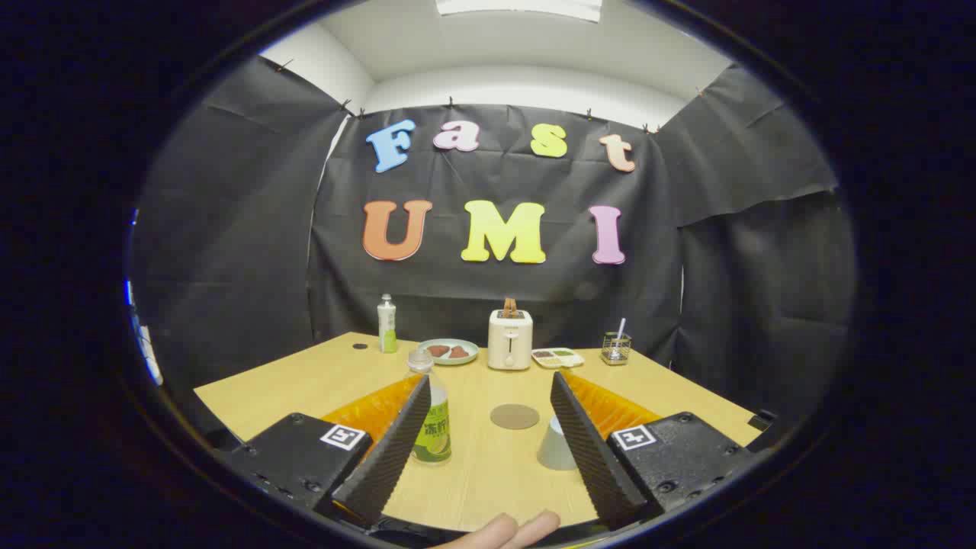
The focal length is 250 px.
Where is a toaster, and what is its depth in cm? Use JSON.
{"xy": [510, 339], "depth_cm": 63.6}
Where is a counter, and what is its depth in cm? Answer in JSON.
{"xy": [304, 381], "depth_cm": 37.5}
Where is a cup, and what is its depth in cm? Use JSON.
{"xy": [556, 445], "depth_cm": 22.6}
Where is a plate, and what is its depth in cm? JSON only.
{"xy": [448, 351], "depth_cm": 74.3}
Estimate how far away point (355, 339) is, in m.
0.79
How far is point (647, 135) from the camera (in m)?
1.01
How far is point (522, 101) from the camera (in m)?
1.02
